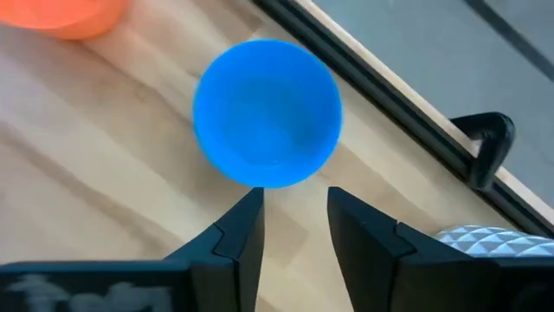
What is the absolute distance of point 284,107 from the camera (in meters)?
0.267

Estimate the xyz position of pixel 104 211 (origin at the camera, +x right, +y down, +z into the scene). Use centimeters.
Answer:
(-15.1, 5.0, 24.6)

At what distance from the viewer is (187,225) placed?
0.255 meters

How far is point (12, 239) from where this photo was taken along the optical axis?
0.235m

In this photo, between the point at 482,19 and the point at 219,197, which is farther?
the point at 482,19

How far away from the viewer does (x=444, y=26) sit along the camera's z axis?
1.205m

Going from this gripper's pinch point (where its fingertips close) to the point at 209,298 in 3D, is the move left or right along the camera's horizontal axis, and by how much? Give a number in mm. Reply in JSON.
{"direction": "left", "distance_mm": 20}

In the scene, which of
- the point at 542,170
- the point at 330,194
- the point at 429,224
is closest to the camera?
the point at 330,194

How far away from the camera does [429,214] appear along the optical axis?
0.944 feet

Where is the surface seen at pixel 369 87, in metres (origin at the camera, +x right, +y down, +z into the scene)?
(0.090, -0.064, 0.272)

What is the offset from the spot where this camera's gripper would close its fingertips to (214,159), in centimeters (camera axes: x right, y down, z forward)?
(-5.7, -1.4, 10.5)

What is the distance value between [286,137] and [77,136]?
186mm

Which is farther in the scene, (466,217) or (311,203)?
(466,217)

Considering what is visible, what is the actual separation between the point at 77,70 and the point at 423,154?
341 mm

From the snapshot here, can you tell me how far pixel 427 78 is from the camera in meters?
1.169

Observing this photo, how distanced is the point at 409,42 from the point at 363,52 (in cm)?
107.2

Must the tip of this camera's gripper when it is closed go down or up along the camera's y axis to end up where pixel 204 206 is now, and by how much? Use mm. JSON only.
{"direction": "down", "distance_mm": 29}

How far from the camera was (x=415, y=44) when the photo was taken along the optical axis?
117.1 cm

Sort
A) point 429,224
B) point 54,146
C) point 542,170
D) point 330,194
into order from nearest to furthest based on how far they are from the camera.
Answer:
point 330,194 < point 54,146 < point 429,224 < point 542,170

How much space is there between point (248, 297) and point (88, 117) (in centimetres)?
24.7

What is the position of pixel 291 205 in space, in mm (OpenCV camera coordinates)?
(15, 49, 269)

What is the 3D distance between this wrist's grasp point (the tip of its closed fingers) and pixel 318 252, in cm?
18.0

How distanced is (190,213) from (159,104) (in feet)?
0.339

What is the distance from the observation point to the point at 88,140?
0.247m

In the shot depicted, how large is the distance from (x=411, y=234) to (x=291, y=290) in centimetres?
22.3

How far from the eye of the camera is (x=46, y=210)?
0.785ft

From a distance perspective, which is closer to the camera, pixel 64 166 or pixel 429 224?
pixel 64 166
